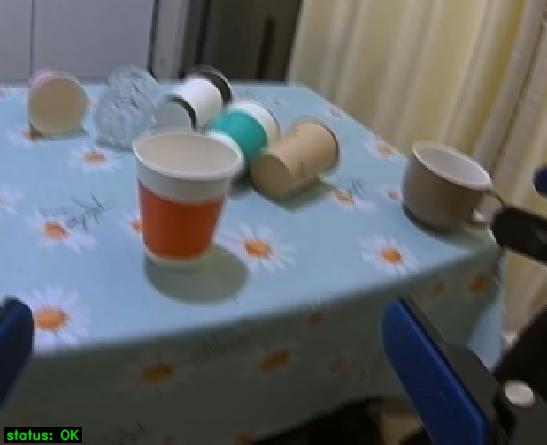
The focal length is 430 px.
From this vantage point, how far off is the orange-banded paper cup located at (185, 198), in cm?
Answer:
28.7 centimetres
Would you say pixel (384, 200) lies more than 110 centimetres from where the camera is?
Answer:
No
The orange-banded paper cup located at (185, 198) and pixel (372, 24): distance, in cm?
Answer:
116.6 centimetres
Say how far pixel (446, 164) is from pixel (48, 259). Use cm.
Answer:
44.4 centimetres
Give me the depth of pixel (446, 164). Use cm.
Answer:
50.0 centimetres
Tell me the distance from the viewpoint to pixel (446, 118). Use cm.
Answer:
109.1 centimetres
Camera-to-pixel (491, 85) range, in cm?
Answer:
92.8 centimetres
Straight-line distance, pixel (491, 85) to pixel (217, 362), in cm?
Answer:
94.1 centimetres
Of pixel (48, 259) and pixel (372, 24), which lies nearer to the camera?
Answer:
Pixel (48, 259)
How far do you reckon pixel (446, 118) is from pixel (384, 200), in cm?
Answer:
71.8 centimetres
